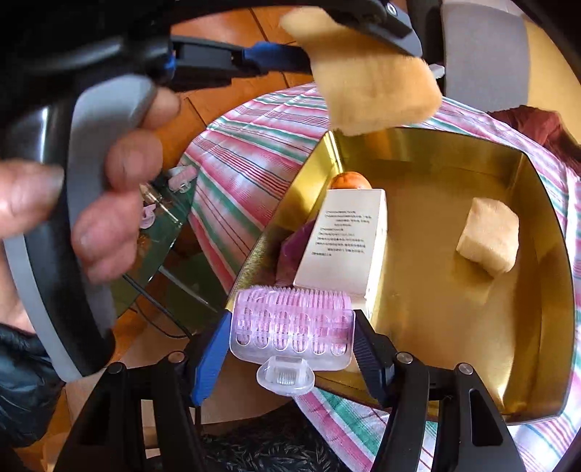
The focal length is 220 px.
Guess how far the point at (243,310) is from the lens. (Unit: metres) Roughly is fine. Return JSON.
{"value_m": 0.11}

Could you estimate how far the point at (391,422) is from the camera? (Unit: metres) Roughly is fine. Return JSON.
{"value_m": 0.05}

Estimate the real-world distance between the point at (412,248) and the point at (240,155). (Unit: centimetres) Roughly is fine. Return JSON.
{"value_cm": 37}

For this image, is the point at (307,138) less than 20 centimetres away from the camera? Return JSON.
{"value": false}

